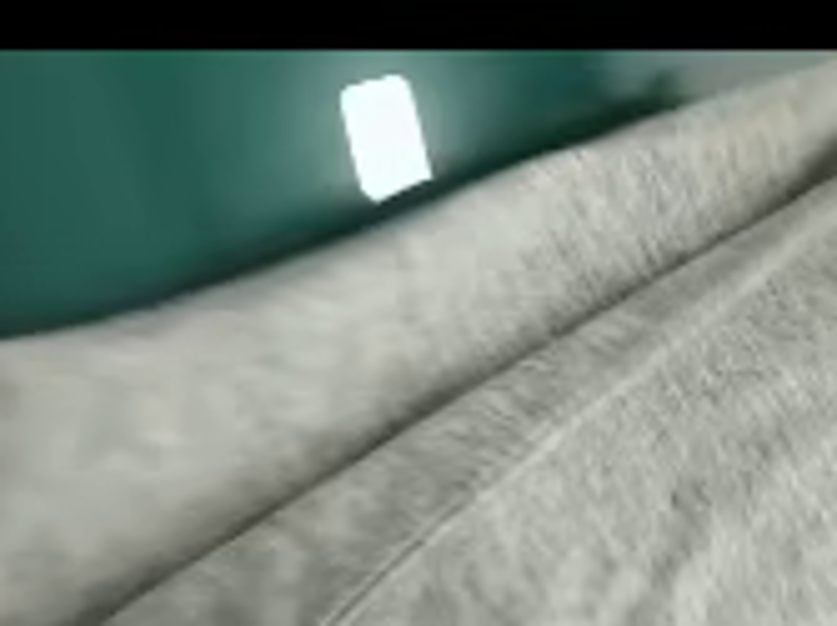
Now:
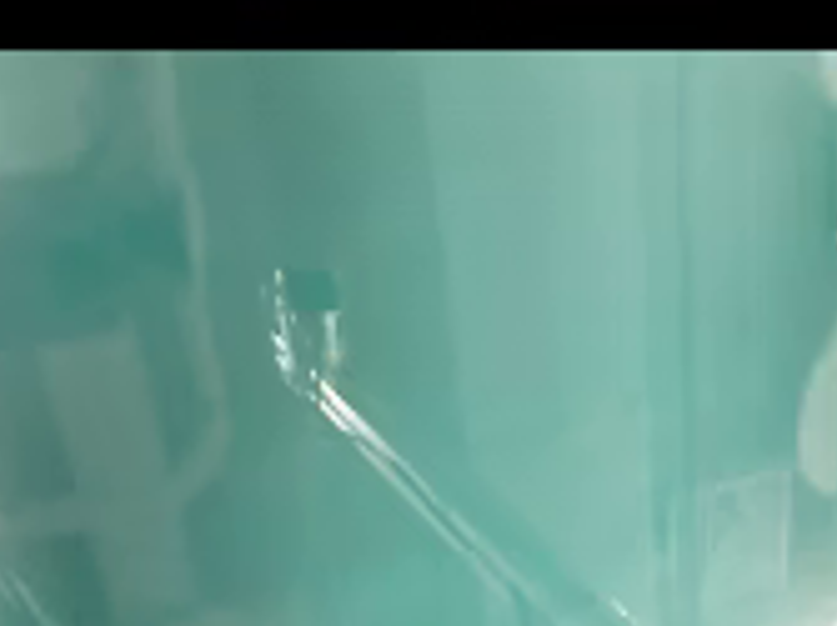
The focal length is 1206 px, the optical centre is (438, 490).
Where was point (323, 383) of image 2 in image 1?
out of view
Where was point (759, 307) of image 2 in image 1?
out of view
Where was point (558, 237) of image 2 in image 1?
out of view
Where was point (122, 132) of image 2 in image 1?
out of view
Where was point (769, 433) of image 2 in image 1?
out of view
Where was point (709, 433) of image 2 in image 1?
out of view
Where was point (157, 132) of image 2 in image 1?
out of view
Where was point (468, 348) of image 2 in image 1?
out of view
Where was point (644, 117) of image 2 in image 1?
out of view
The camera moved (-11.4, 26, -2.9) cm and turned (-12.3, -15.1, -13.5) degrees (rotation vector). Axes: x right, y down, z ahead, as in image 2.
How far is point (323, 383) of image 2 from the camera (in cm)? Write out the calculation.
Match in image 1: out of view, so can't triangulate
Depth by eye ~ 28.6 cm
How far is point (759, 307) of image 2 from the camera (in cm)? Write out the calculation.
Match in image 1: out of view, so can't triangulate
Depth by eye ~ 32.1 cm
